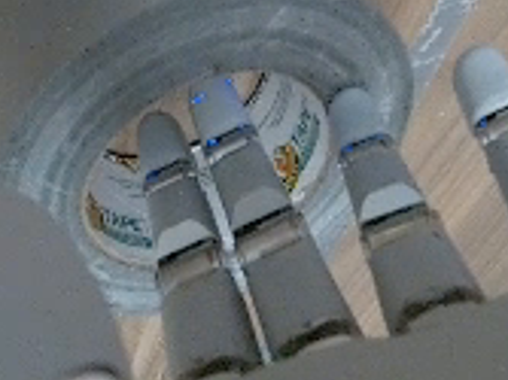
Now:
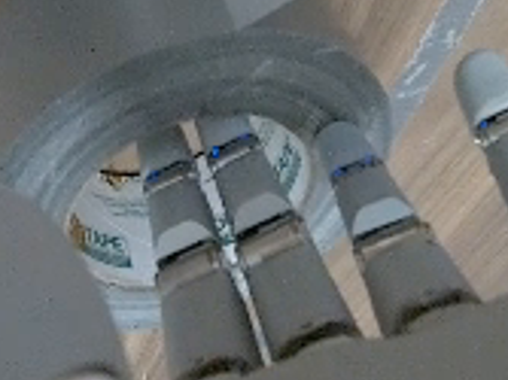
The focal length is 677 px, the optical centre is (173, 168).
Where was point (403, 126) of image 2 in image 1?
[419, 92]
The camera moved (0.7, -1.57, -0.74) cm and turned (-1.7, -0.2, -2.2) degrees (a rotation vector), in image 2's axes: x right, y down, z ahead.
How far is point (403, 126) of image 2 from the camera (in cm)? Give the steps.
Same point in image 1: (419, 92)
Lens distortion: small, but non-square pixels can throw off triangulation
Estimated depth ~ 29.2 cm
